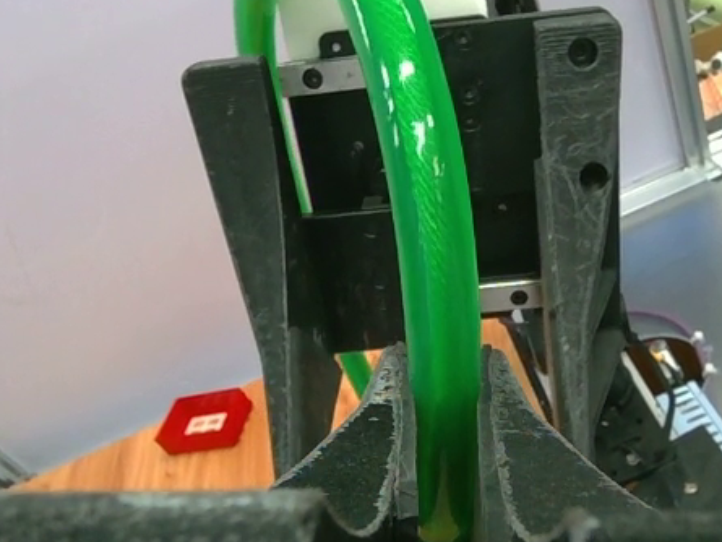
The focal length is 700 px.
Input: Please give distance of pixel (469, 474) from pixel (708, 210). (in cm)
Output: 79.7 cm
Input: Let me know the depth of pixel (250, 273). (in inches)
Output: 7.3 in
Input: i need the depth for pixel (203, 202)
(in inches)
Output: 33.1 in
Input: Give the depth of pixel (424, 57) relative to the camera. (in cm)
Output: 10.1 cm
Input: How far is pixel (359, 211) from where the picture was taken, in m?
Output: 0.210 m
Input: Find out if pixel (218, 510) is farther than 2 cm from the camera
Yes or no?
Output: yes
